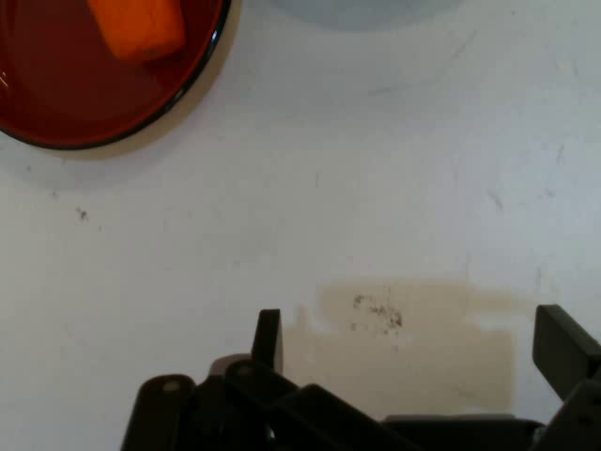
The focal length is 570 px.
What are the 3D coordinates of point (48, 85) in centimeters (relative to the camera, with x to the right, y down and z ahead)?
(-19.4, -10.8, 44.1)

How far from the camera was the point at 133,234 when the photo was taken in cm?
43.0

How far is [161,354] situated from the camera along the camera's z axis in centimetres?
42.3

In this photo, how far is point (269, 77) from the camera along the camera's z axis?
404 millimetres

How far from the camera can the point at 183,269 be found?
41.9 cm

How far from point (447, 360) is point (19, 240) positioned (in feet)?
1.112

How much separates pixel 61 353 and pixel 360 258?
24.6 centimetres

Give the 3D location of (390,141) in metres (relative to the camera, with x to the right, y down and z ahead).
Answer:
(0.060, -0.056, 0.381)

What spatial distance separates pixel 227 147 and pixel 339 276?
124 mm

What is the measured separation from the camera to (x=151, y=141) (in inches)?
16.85

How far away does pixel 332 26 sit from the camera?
0.393 m

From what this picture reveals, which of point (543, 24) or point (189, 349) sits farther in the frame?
point (189, 349)

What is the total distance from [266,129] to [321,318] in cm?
13.9

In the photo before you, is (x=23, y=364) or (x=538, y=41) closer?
(x=538, y=41)

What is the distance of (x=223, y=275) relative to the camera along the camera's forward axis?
0.411 meters

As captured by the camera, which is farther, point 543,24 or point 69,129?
point 69,129

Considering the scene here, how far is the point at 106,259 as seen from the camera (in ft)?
1.430
